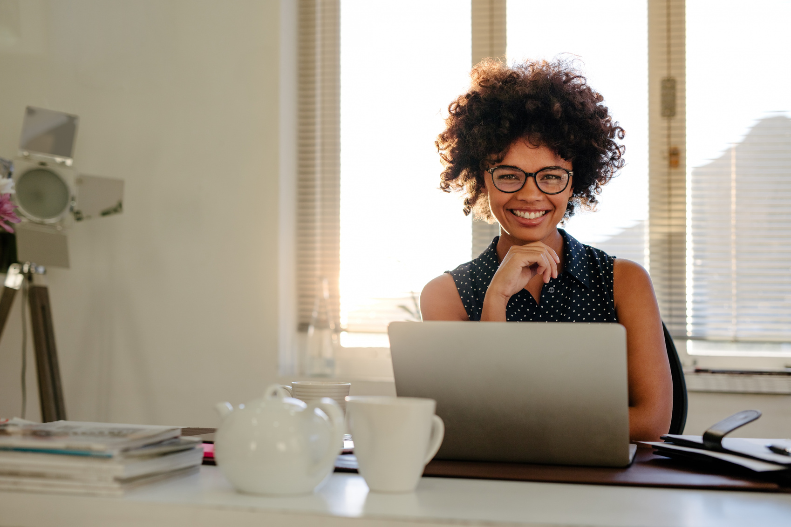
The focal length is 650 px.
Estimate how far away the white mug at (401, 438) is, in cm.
67.4
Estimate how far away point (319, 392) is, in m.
0.980
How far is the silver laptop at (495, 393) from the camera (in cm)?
79.9
